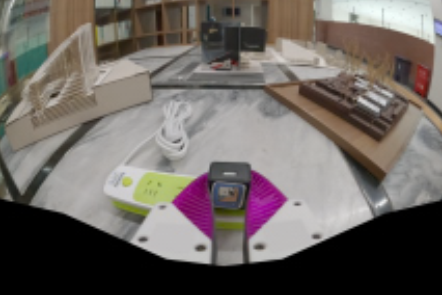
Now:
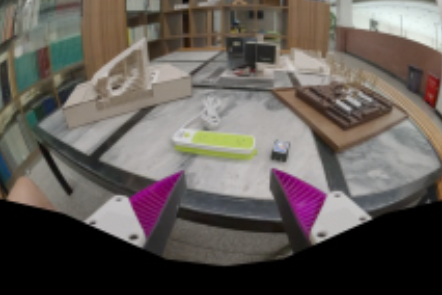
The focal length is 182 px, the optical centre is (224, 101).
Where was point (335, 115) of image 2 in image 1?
[363, 120]
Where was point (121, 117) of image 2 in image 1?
[59, 137]
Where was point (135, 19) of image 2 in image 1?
[106, 17]
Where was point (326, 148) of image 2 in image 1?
[367, 177]
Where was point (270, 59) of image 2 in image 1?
[259, 46]
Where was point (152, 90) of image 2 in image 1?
[94, 95]
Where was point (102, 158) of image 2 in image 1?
[32, 203]
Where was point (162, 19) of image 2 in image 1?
[134, 16]
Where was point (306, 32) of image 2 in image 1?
[288, 24]
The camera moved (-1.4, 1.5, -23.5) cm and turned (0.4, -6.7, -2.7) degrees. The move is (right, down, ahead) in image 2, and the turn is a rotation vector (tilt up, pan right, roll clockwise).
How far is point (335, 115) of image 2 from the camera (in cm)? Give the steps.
In image 1: (363, 120)
Lens distortion: too large to triangulate
Depth ≈ 52.8 cm
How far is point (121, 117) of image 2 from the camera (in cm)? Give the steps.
In image 1: (59, 137)
Lens distortion: too large to triangulate
Depth ≈ 58.2 cm
